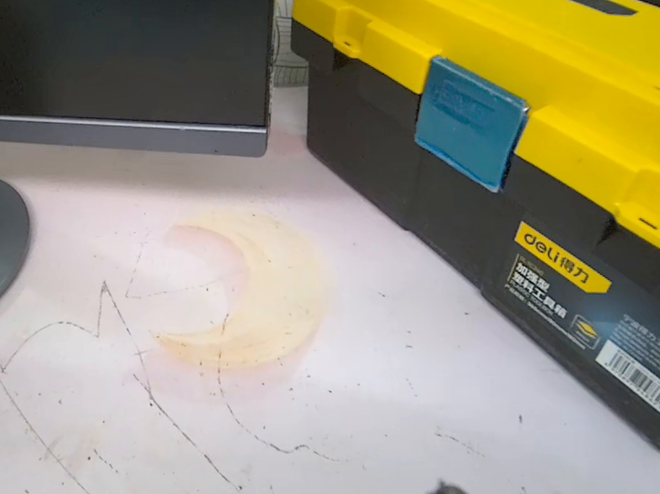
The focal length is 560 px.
[request] The point at (637, 463) — depth?
[reply] About 0.396 meters
[request] Is the point at (345, 321) or the point at (111, 387) the nearer one?
[reply] The point at (111, 387)
[request] What distance separates the point at (602, 369) from the point at (345, 321)?
[reply] About 0.145 meters
[request] Quick one: depth of the point at (246, 303)?
[reply] About 0.431 meters
[request] What distance separates the point at (448, 409) from the camera?
[reply] About 0.398 meters
